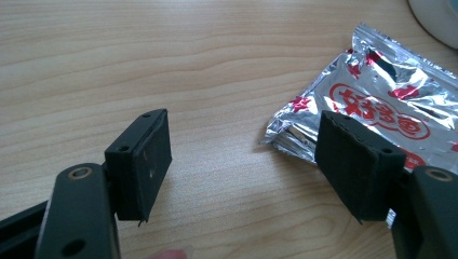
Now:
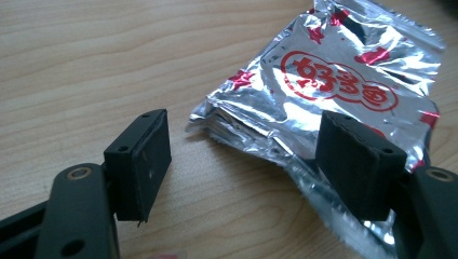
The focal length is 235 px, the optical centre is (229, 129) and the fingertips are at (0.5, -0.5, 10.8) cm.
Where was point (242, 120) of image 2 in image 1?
[312, 137]
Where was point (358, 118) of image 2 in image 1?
[397, 143]
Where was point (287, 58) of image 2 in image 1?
[334, 89]
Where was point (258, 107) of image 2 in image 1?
[314, 128]
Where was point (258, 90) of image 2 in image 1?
[314, 113]
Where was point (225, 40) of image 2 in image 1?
[280, 69]
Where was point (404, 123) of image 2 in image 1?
[438, 151]
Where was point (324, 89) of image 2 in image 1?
[367, 117]
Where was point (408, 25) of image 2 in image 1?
[434, 68]
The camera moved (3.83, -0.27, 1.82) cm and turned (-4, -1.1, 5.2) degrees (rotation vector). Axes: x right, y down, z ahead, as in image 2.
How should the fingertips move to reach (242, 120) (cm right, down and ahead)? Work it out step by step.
Match in image 1: (312, 137)
Lens distortion: small
Corrected for the turn = (312, 137) rotated by (4, 1.1, -5.2) degrees = (317, 113)
Shift in x = 317 - 242 = 75 px
Pixels from centre = 317 - 229 = 88 px
Depth = (focal length × move right - pixels from centre × move ahead) / shift = (235 × 3.83 - 88 × 1.82) / 75 = (900.05 - 160.16) / 75 = 739.89 / 75 = 9.9 cm
Right of the camera = (x - centre x) × depth / focal length = (242 - 229) × 9.9 / 235 = 0.5 cm
Down from the camera = (y - centre y) × depth / focal length = (120 - 129) × 9.9 / 235 = -0.4 cm
Offset = (right, down, depth) - fingertips = (0.5, -0.4, 9.9) - (0.5, -0.5, 10.8) = (0.0, 0.1, -0.9) cm
If I closed now, would that point be between the fingertips? yes
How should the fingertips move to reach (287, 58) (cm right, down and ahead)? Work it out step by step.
Match in image 1: (334, 89)
Lens distortion: small
Corrected for the turn = (334, 89) rotated by (4, 1.1, -5.2) degrees = (336, 62)
Shift in x = 336 - 287 = 49 px
Pixels from centre = 336 - 229 = 107 px
Depth = (focal length × move right - pixels from centre × move ahead) / shift = (235 × 3.83 - 107 × 1.82) / 49 = (900.05 - 194.74) / 49 = 705.31 / 49 = 14.4 cm
Right of the camera = (x - centre x) × depth / focal length = (287 - 229) × 14.4 / 235 = 3.6 cm
Down from the camera = (y - centre y) × depth / focal length = (58 - 129) × 14.4 / 235 = -4.4 cm
Offset = (right, down, depth) - fingertips = (3.6, -4.4, 14.4) - (0.5, -0.5, 10.8) = (3.1, -3.9, 3.6) cm
If I closed now, would that point be between the fingertips? no
